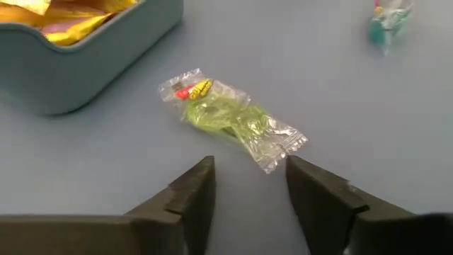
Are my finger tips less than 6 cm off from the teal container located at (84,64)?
No
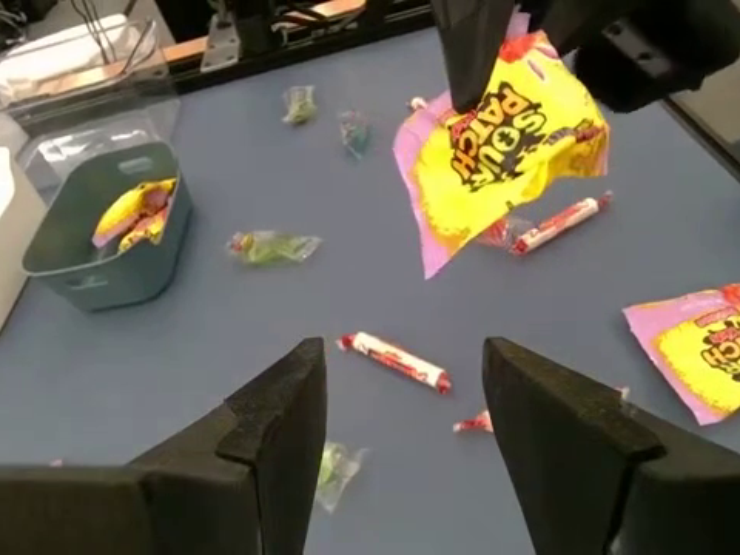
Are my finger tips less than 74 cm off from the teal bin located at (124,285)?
Yes
